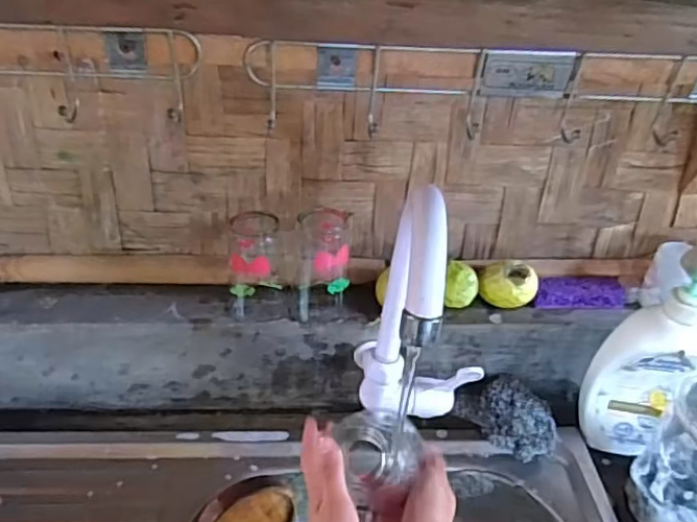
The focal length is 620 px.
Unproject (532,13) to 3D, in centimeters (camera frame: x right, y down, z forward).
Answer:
(13.1, -17.8, 45.2)

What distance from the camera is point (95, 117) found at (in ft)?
1.965

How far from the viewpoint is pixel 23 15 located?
0.382 metres

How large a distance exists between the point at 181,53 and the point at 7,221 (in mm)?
378

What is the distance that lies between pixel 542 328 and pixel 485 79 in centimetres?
32.7

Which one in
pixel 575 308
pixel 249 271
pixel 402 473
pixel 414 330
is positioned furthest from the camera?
pixel 575 308

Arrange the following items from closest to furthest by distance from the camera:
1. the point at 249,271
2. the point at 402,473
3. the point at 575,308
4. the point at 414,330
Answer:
the point at 414,330 < the point at 402,473 < the point at 249,271 < the point at 575,308

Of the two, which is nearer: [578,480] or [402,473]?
[402,473]

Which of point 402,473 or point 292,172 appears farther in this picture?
point 292,172

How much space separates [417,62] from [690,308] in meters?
0.347

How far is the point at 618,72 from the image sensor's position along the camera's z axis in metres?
0.413

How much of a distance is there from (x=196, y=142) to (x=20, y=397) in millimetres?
342

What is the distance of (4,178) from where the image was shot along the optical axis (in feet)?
2.053

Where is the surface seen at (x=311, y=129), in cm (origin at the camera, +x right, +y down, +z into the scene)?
(-3.8, -13.1, 62.1)

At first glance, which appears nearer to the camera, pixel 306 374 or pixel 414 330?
pixel 414 330

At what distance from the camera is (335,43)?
385 mm

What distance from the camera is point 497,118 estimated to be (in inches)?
24.86

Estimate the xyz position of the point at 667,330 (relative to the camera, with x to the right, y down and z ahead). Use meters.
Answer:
(0.288, 0.063, 0.575)

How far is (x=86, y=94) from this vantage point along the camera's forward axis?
582 millimetres

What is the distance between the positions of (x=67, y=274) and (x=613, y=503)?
0.610m

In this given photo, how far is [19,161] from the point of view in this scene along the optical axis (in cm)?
62.0

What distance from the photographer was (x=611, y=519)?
0.596 m

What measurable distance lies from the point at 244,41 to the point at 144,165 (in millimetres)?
287
